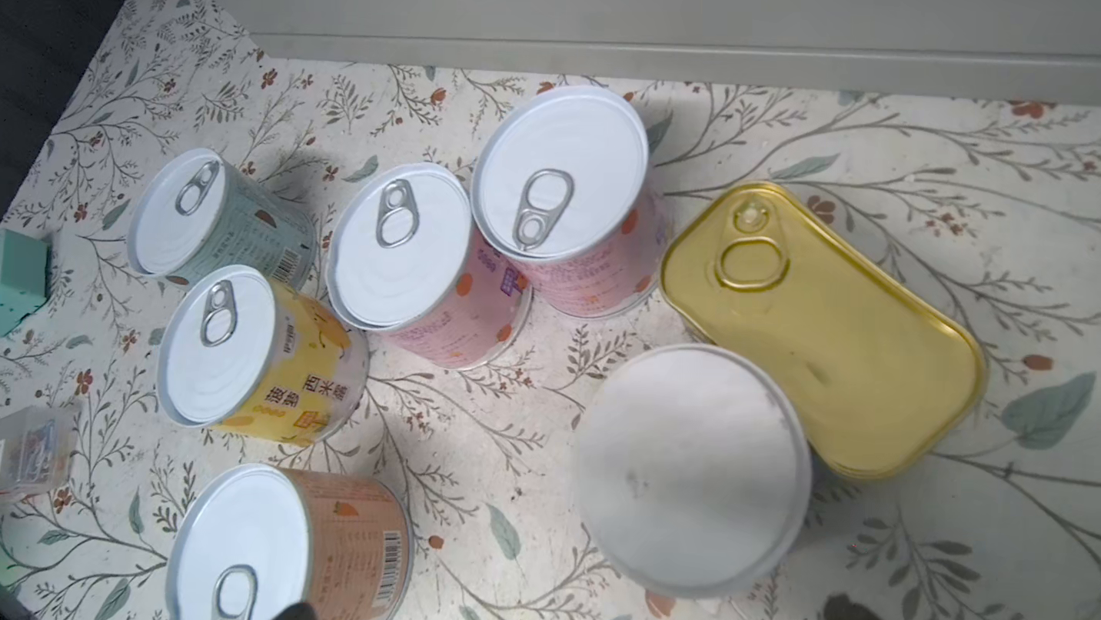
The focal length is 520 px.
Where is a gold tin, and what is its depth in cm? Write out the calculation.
Pixel: (824, 328)
Opposite edges: (709, 207), (939, 440)
Size in pixels = sqrt((939 - 709)^2 + (440 - 207)^2) = 327 px
Actual size: about 10.1 cm
Depth = focal length * actual size / size in pixels = 520 * 10.1 / 327 = 16.1 cm
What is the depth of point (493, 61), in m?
0.31
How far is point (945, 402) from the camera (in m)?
0.15
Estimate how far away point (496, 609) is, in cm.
22.5
